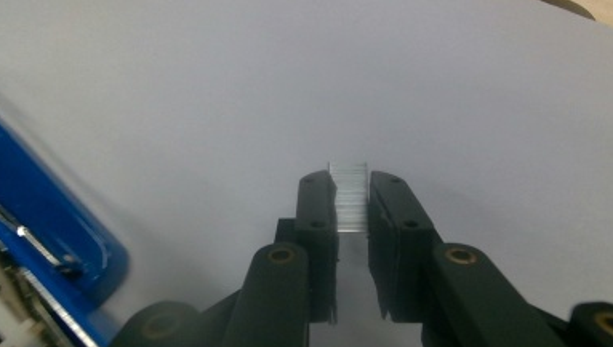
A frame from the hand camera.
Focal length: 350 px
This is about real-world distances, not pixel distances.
Point column 63, row 151 lies at a distance from point column 503, row 101 of about eighteen centimetres.
Of the pair point column 80, row 207 and point column 109, row 63, the one farther out is point column 109, row 63.
In camera coordinates, point column 519, row 255 has a depth of twelve centimetres.
Point column 528, row 199 is at a depth of thirteen centimetres.
Point column 63, row 151 sits fourteen centimetres from the camera.
